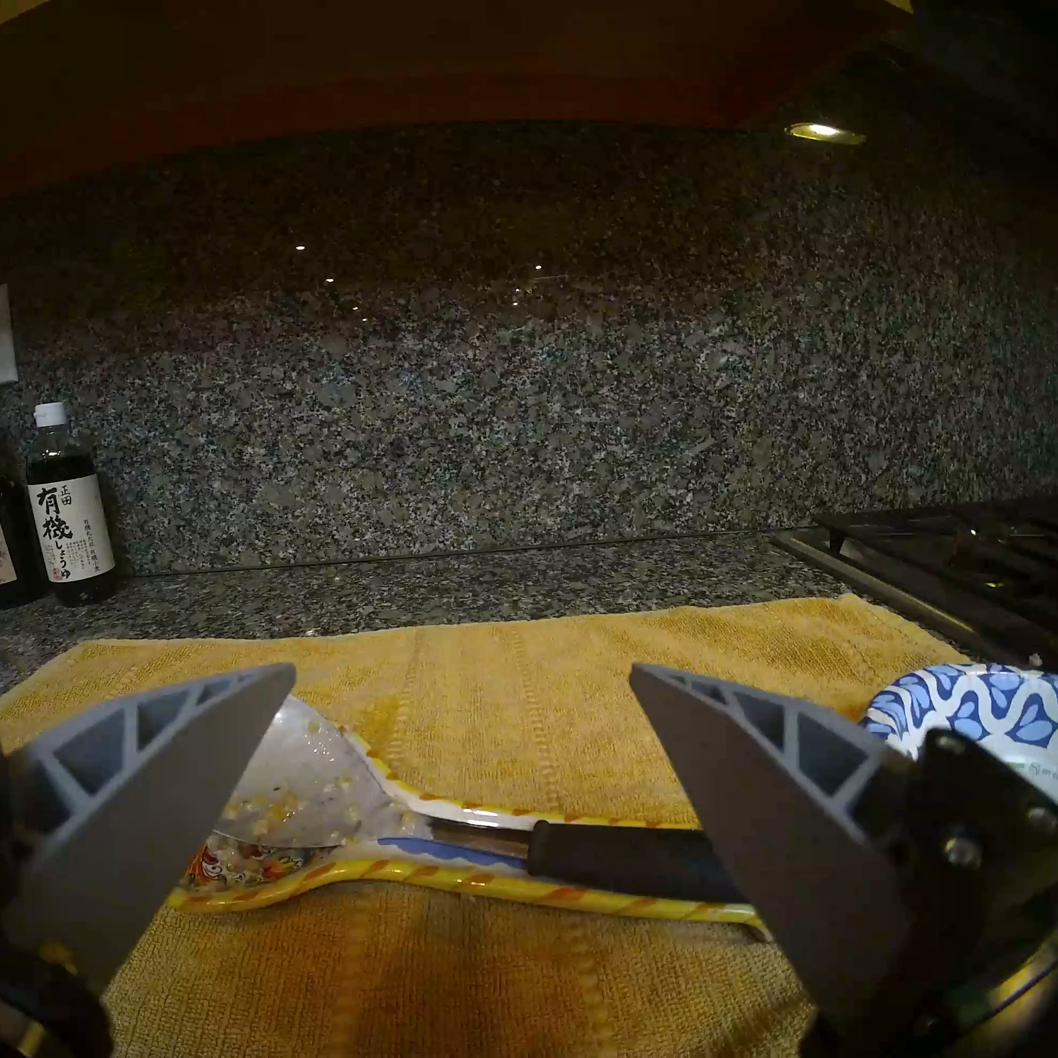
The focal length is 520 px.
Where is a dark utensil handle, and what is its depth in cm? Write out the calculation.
Pixel: (643, 861)
Endpoints: (636, 894), (641, 827)
Apparent size = √((641 - 636)² + (894 - 827)²) = 67 px
Physical size ≈ 2.0 cm
Depth = focal length × physical size / apparent size = 520 × 2.0 / 67 = 15.5 cm
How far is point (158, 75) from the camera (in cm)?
33.1
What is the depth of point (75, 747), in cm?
6.7
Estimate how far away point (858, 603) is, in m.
0.373
